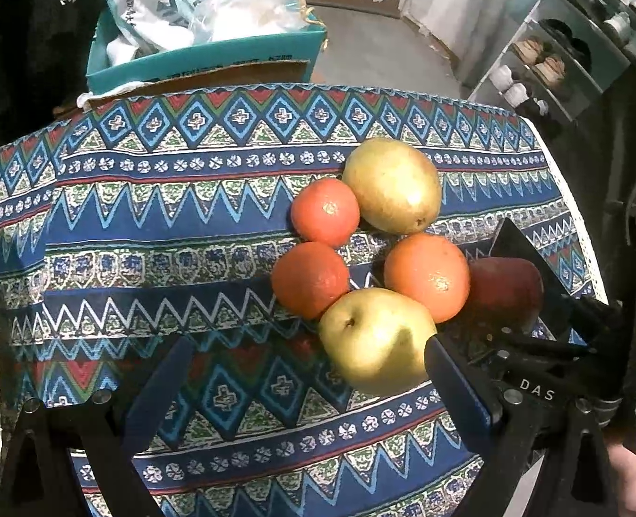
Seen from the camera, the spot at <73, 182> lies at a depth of 14.7 centimetres.
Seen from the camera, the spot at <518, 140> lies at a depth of 31.6 centimetres.
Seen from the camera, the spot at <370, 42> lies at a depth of 102.3 centimetres.
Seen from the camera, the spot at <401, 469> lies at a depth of 15.5 centimetres.
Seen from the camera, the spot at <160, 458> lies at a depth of 11.9 centimetres.
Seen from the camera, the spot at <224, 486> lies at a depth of 12.7 centimetres.
